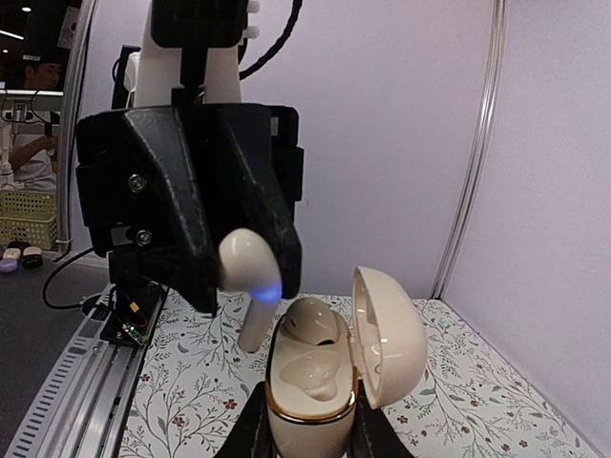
> Out of the spot at 179,410 and the spot at 150,133, which is closer in?
A: the spot at 179,410
B: the spot at 150,133
B
> Which is more close to camera, the spot at 136,403 or the spot at 221,385?
A: the spot at 221,385
B: the spot at 136,403
B
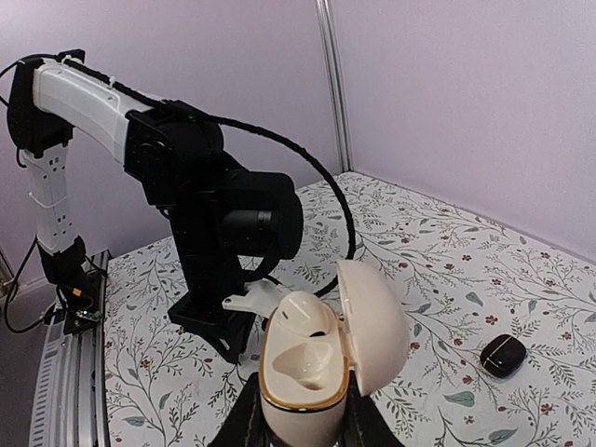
> Out of the spot at 554,114 and the spot at 498,172, which is closer in?
A: the spot at 498,172
B: the spot at 554,114
B
> Which is more close to camera, the spot at 98,388 or the spot at 211,78?
A: the spot at 98,388
B: the spot at 211,78
A
